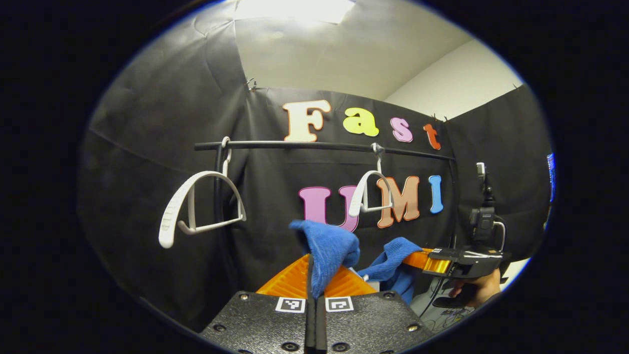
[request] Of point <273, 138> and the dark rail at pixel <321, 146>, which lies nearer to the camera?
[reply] The closer one is the dark rail at pixel <321, 146>.
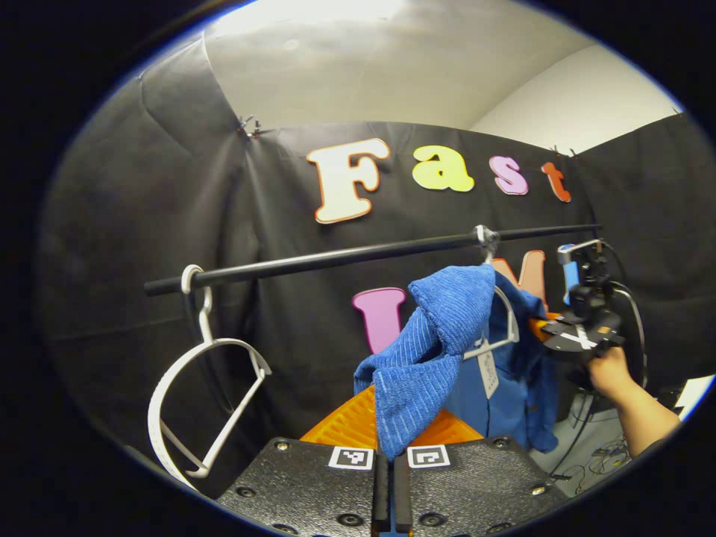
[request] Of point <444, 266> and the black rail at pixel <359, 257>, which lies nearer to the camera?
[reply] The closer one is the black rail at pixel <359, 257>.
